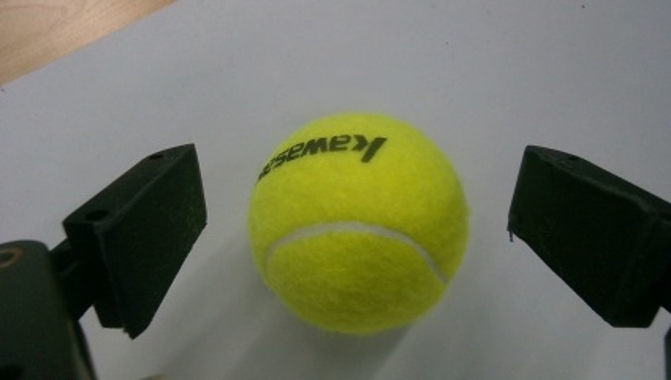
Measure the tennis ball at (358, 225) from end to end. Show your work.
Real size ≈ 5.8 cm
Edge pixels: (358, 114), (358, 333)
Size in the image = 333 − 114 = 219 px
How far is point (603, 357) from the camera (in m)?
0.135
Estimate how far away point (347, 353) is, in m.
0.123
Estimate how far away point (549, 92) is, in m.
0.188
